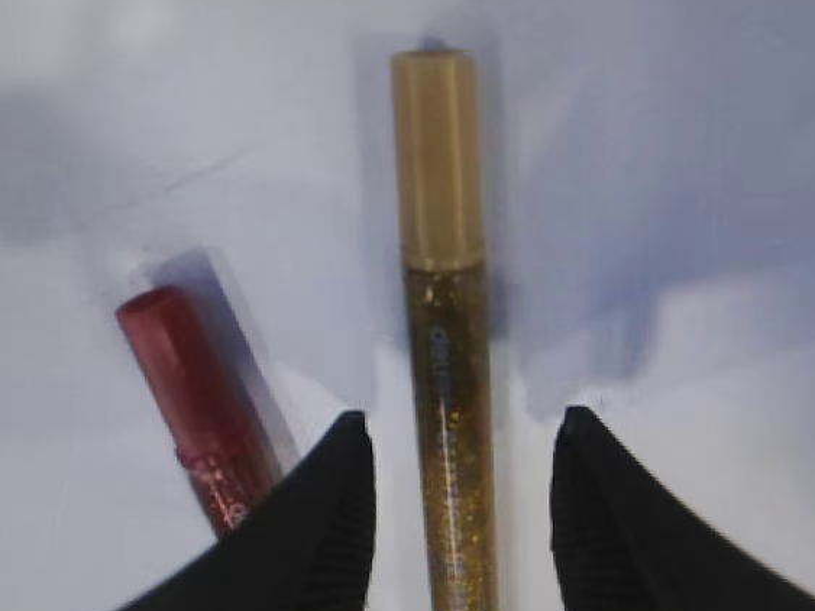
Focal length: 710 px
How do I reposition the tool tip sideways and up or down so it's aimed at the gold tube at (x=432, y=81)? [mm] The horizontal and vertical correction to target the gold tube is 4 mm to the left and 57 mm up.
